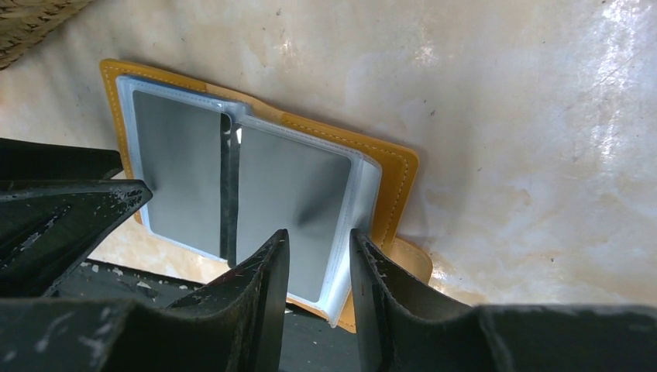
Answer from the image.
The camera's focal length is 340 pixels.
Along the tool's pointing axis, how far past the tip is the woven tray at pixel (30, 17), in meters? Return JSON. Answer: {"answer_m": 0.070}
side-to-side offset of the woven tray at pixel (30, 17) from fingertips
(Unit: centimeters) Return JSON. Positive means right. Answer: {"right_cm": -12.5}
